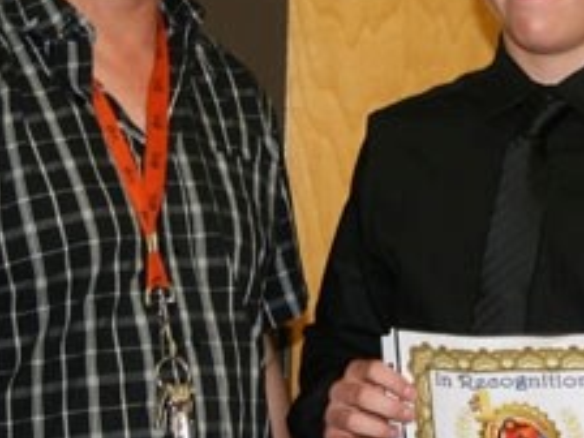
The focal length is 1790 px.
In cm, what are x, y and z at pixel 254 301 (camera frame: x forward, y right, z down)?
(212, -4, 10)

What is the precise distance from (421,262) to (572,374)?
276 millimetres

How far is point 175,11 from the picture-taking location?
2.21 meters

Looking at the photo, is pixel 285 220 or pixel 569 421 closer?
pixel 569 421

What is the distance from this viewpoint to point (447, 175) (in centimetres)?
199

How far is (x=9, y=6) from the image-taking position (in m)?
2.01

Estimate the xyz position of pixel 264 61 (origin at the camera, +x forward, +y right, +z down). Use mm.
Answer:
(2831, -43, -249)

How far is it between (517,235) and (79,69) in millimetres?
518

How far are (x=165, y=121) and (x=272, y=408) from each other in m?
0.42

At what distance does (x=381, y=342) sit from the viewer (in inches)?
74.4

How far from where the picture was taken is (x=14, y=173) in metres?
1.90

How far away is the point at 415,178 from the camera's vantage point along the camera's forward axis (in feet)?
6.60

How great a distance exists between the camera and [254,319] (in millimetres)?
2131

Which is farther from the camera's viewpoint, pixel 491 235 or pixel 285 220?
pixel 285 220

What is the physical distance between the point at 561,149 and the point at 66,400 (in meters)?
0.59

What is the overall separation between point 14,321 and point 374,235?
16.5 inches

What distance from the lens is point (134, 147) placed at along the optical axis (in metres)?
2.02

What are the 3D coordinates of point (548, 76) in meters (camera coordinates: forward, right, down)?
(1.94, 0.28, -0.15)

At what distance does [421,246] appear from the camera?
1969 mm

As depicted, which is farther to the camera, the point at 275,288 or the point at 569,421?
the point at 275,288

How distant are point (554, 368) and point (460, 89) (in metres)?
0.43
